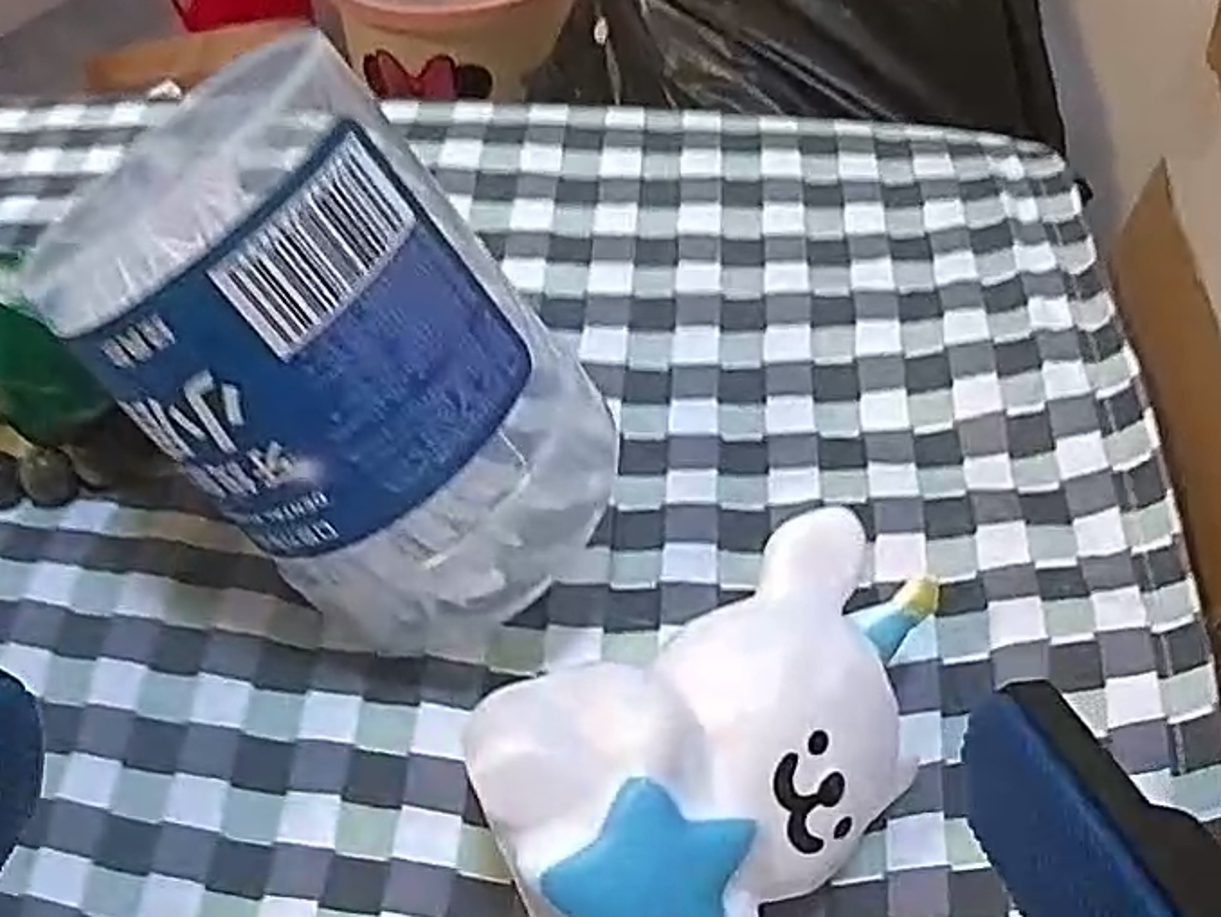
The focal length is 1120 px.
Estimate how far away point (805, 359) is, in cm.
23.4
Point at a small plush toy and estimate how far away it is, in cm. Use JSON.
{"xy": [672, 795], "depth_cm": 13.2}
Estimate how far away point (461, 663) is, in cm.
19.1
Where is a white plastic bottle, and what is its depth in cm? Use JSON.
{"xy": [272, 281], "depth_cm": 14.3}
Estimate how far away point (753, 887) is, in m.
0.136
